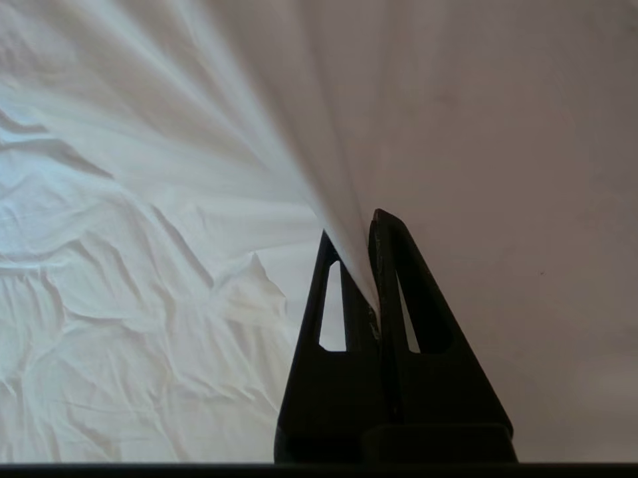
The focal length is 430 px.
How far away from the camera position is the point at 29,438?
68.1cm

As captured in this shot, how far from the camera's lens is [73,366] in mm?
639

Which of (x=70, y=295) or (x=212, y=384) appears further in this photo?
(x=70, y=295)

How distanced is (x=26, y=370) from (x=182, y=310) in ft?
1.052

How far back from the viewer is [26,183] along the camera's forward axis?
2.152ft

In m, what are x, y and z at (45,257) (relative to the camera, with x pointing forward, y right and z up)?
(0.649, -0.407, -0.027)

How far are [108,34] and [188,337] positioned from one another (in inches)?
16.16

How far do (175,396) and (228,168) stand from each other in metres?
0.308

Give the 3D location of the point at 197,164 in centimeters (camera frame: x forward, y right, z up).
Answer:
(53.9, -15.1, 9.2)

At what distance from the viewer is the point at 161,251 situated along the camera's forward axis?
56.6 centimetres

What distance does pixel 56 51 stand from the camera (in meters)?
0.619

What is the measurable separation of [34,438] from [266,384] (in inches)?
17.02

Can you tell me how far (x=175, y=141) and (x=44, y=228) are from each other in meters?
0.268

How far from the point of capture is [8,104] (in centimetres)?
66.1

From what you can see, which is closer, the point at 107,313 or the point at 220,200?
the point at 220,200

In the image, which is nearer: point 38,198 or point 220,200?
point 220,200

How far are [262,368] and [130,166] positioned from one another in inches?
12.43

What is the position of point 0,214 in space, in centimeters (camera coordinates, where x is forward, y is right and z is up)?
(68.0, -49.4, 3.9)

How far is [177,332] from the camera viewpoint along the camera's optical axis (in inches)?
22.23

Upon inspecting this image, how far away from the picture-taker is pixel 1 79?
0.664 m

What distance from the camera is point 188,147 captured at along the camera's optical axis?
0.542 metres
